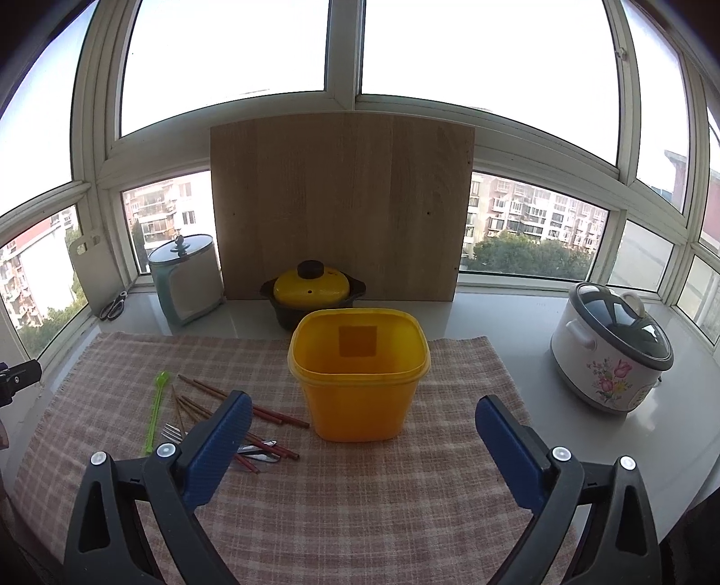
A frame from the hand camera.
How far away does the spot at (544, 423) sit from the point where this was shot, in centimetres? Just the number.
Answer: 34.6
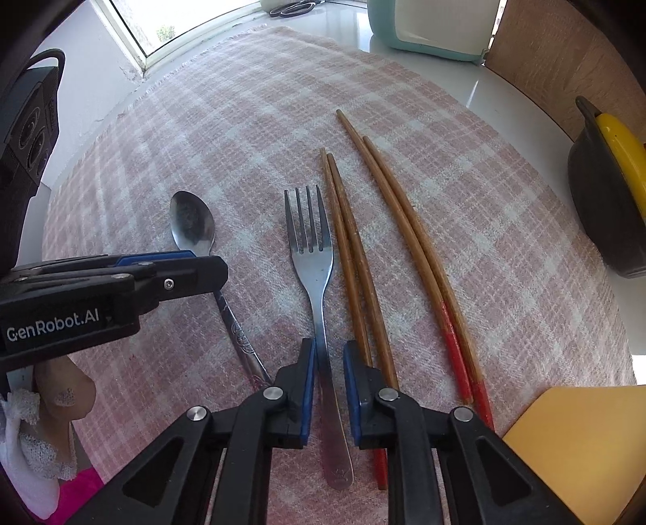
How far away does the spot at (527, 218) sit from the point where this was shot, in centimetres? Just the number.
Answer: 13.3
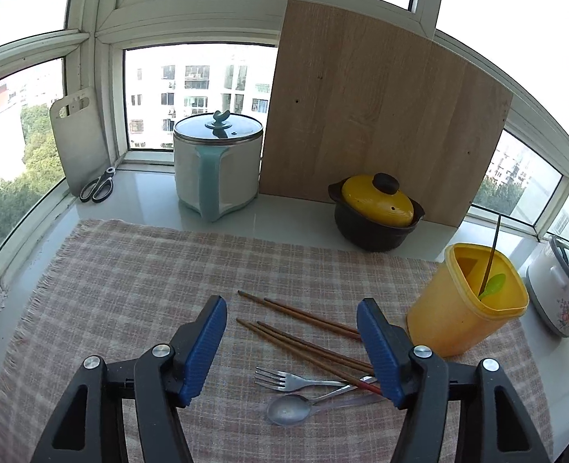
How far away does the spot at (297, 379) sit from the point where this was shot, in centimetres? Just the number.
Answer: 25.7
